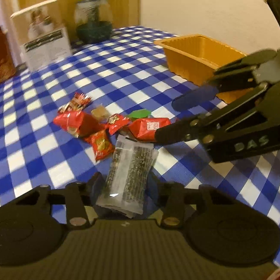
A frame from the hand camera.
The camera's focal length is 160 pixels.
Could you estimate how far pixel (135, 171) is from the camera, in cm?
15.2 cm
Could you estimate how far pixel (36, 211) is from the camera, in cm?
5.8 cm
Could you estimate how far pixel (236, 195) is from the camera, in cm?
15.9 cm
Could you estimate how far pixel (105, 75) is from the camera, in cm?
31.1 cm
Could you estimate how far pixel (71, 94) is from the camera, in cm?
27.1 cm
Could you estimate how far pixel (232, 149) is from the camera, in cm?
8.4 cm
